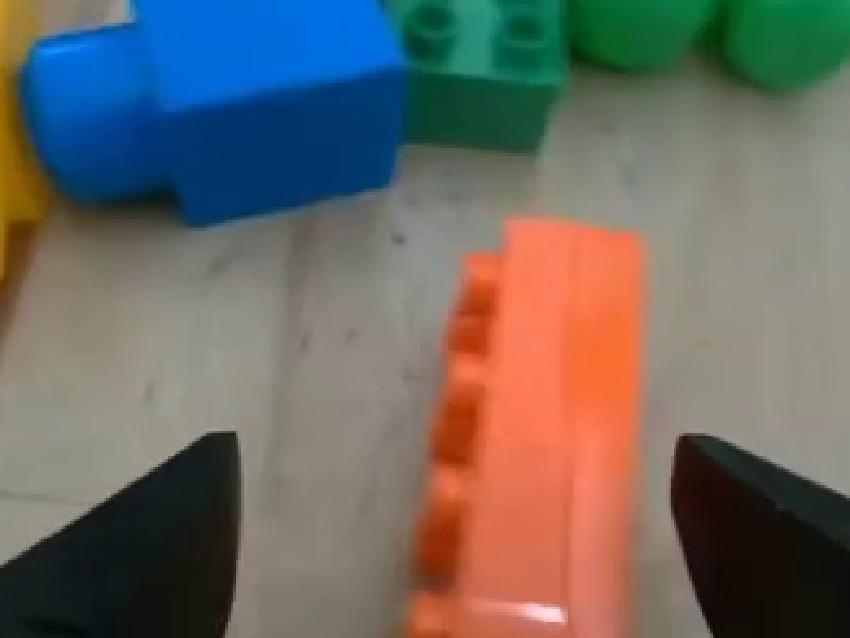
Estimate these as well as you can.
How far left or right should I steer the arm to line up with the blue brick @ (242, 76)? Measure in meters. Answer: Left 0.032 m.
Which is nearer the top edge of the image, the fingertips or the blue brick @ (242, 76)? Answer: The blue brick @ (242, 76).
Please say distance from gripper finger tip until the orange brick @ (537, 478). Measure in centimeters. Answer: 0.9 cm.
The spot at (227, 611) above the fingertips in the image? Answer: No.
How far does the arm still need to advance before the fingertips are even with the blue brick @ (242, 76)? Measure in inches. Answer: 1.4 in.
